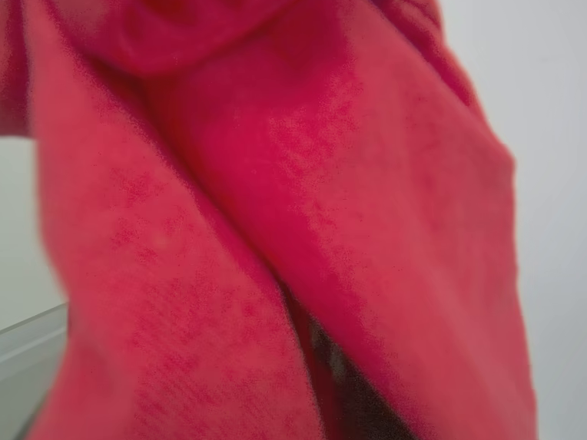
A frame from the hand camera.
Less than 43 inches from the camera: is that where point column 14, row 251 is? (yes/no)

yes

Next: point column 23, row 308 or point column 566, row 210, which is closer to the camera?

point column 566, row 210

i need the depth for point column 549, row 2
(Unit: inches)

16.9 inches

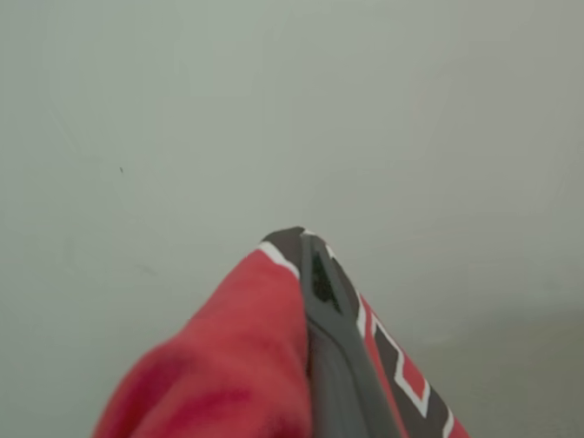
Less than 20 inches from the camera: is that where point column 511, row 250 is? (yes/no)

no

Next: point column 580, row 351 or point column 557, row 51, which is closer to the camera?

point column 580, row 351

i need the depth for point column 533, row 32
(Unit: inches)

30.2 inches

